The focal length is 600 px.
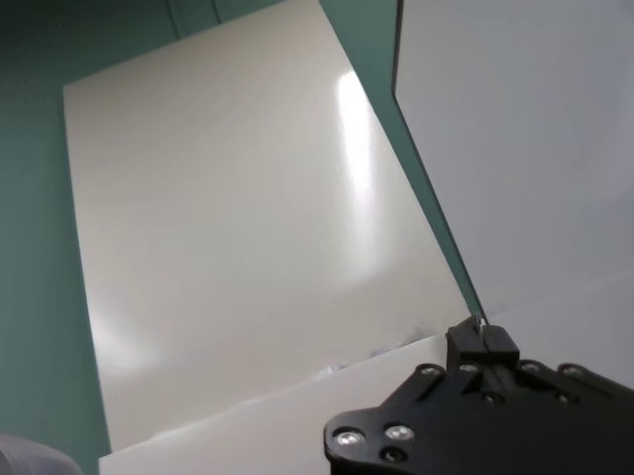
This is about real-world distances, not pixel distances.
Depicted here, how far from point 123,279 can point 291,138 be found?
523 millimetres

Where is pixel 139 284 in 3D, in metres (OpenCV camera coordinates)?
(-0.431, 0.090, 1.389)

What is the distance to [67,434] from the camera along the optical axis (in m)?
1.359

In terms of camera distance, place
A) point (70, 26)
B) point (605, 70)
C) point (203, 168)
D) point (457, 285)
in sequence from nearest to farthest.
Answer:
point (605, 70), point (457, 285), point (203, 168), point (70, 26)

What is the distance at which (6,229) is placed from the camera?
1.674 metres

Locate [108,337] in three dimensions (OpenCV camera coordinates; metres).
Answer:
(-0.487, 0.207, 1.351)

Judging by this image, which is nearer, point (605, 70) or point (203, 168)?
point (605, 70)

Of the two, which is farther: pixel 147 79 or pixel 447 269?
pixel 147 79

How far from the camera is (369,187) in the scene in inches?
52.91

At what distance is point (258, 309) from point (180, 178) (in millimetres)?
438

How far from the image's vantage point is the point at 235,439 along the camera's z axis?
1.061 m

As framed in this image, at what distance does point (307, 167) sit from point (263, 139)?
0.523 ft

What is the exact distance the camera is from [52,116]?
1.802 m

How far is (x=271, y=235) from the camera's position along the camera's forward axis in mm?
1355

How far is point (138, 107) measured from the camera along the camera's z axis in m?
1.665

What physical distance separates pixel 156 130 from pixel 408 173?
69.4cm

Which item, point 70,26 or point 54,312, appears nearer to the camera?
point 54,312

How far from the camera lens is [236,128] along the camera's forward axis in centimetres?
153.1

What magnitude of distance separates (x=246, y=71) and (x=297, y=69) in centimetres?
14.8

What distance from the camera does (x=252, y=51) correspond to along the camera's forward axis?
1.643 m

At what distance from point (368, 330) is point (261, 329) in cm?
22.9

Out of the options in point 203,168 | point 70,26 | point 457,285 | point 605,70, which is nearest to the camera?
point 605,70

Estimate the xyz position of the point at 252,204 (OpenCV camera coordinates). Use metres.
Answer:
(-0.174, -0.097, 1.409)
